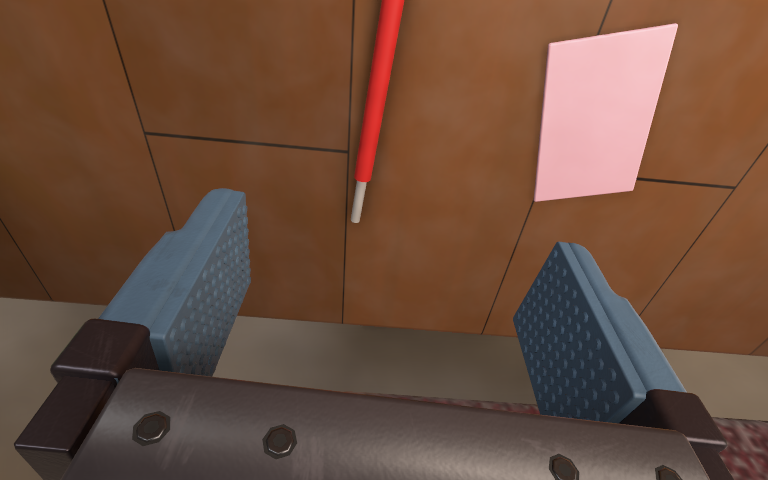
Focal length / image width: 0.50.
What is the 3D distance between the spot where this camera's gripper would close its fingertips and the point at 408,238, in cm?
19.5

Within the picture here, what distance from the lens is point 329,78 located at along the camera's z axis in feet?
0.810

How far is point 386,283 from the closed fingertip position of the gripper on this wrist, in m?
0.229

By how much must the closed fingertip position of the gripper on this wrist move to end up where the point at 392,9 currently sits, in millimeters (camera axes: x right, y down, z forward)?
(1, -130, 81)

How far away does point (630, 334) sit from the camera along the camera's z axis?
9.5 centimetres

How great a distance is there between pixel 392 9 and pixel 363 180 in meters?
0.106

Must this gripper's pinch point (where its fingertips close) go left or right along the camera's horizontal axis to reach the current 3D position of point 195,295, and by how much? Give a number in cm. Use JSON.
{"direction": "left", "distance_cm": 4.5}

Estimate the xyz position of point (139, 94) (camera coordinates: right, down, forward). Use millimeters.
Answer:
(-157, -94, 256)

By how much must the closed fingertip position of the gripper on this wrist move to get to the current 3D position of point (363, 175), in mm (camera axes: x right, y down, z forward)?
(-18, -52, 145)

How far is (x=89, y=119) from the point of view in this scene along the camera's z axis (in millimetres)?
268

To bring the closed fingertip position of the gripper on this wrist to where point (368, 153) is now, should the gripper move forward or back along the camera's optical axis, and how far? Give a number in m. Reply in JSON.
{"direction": "forward", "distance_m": 0.134}

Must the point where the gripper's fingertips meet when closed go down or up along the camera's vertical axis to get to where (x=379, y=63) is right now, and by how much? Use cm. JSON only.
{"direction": "up", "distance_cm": 10.9}

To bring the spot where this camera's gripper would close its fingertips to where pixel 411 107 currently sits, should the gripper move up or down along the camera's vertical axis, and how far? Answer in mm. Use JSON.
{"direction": "up", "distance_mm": 93}

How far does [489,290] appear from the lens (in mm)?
361

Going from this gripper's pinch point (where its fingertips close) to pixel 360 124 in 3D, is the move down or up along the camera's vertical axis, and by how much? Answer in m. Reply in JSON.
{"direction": "up", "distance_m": 0.084}

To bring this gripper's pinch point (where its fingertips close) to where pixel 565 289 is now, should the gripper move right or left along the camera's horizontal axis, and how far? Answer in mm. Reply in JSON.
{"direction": "right", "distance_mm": 48}

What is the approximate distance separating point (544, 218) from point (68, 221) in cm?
38.1

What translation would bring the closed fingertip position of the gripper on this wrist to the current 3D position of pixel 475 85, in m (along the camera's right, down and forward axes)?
(0.053, -0.103, 0.116)

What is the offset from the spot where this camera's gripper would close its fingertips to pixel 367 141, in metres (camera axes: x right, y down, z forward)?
(-0.014, -0.072, 0.129)
